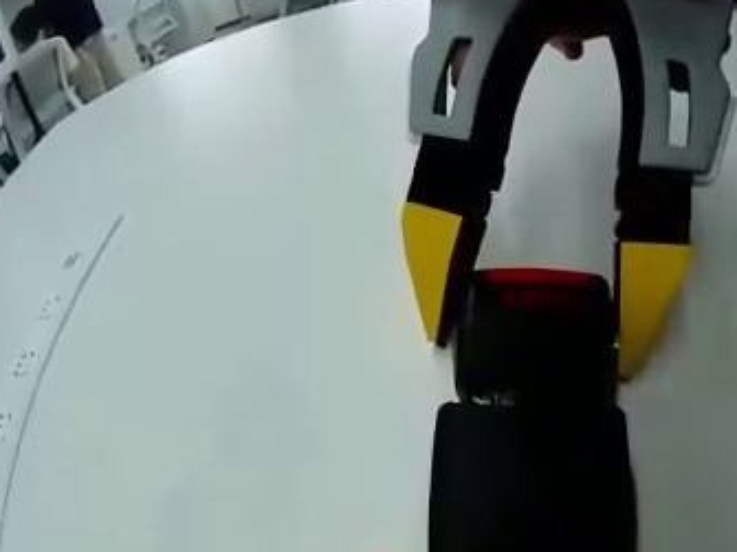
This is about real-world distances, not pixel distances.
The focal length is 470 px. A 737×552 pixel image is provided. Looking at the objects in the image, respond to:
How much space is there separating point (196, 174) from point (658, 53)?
0.291m

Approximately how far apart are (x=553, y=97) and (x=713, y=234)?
0.145 m

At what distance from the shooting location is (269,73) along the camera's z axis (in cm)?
41.8

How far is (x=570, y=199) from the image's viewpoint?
20.1 centimetres

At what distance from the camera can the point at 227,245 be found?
0.245 m

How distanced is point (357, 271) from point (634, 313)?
117 millimetres

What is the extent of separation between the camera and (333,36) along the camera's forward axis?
454mm

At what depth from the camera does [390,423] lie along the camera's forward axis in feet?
0.499

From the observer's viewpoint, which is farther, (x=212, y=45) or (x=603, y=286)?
(x=212, y=45)

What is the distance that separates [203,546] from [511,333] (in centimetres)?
13.2

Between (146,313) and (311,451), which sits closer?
(311,451)

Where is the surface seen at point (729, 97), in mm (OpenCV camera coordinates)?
(96, -58, 98)

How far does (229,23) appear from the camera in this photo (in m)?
3.818

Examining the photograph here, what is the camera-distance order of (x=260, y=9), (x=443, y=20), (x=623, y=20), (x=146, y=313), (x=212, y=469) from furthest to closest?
(x=260, y=9), (x=146, y=313), (x=212, y=469), (x=443, y=20), (x=623, y=20)

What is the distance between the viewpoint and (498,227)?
0.199m

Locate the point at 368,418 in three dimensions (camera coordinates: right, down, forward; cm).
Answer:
(-0.1, 4.8, 15.6)

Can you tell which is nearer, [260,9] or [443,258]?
[443,258]

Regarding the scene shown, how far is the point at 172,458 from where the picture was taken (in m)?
0.170

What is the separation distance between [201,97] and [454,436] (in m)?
0.444

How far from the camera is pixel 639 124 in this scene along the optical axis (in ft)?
0.372

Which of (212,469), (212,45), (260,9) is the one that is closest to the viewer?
(212,469)

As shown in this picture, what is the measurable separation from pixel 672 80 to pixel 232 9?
460.3cm

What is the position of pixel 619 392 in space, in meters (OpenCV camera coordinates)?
(0.081, 0.037, 0.132)
